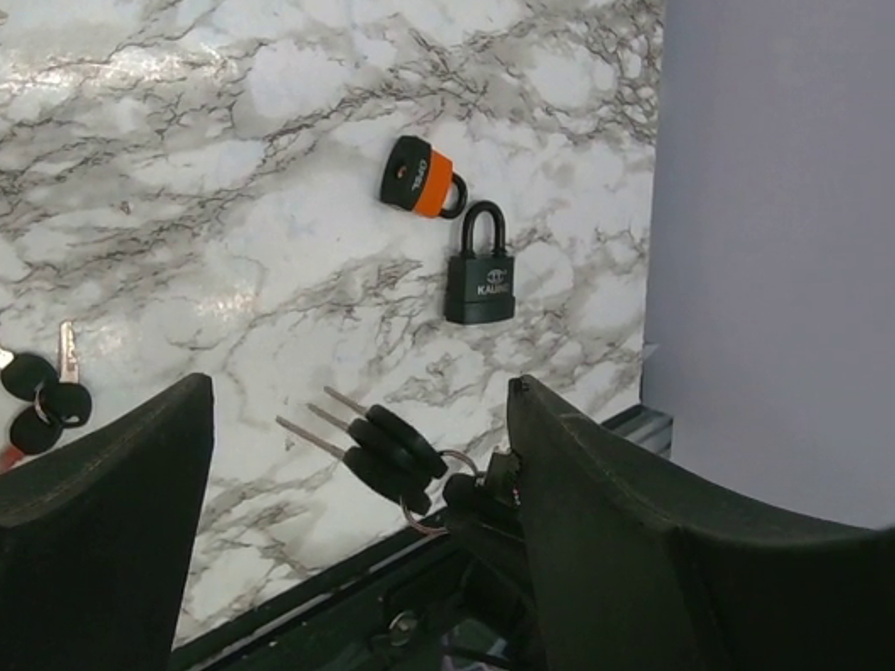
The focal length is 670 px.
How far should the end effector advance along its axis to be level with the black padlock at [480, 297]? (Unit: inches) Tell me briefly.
9.1 inches from the fingertips.
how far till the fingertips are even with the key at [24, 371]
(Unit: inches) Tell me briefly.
3.9 inches in the pointing direction.
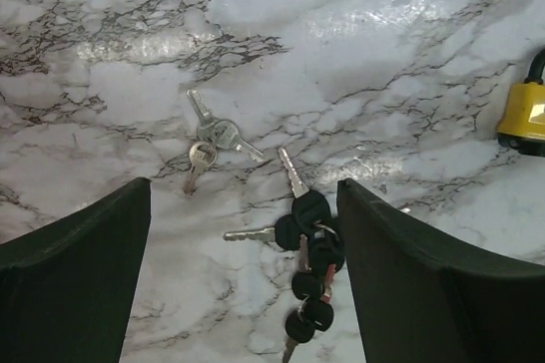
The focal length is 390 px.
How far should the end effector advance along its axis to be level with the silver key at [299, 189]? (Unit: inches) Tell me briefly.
2.5 inches from the fingertips.
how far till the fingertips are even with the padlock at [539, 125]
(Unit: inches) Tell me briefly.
3.1 inches in the pointing direction.
